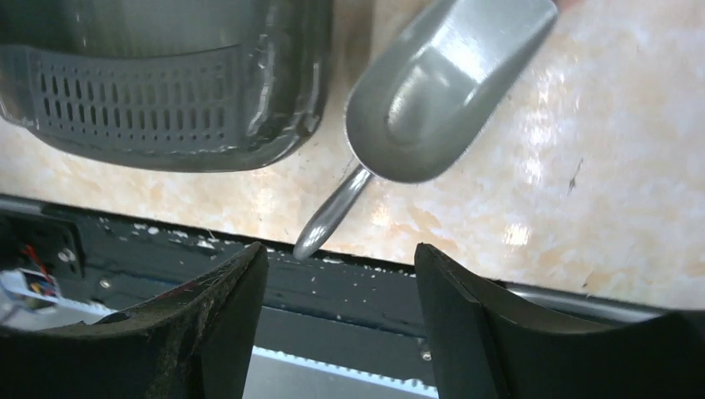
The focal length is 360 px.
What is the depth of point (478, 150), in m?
0.257
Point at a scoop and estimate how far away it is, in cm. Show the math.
Position in the image: (426, 95)
Endpoints: (359, 80), (460, 156)
Size in the image = sqrt((460 - 359)^2 + (156 - 80)^2) = 126 px
Actual size ≈ 8.2 cm
Depth = focal length * actual size / size in the image = 360 * 8.2 / 126 = 23.4 cm
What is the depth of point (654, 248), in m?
0.249
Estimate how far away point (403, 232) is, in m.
0.293
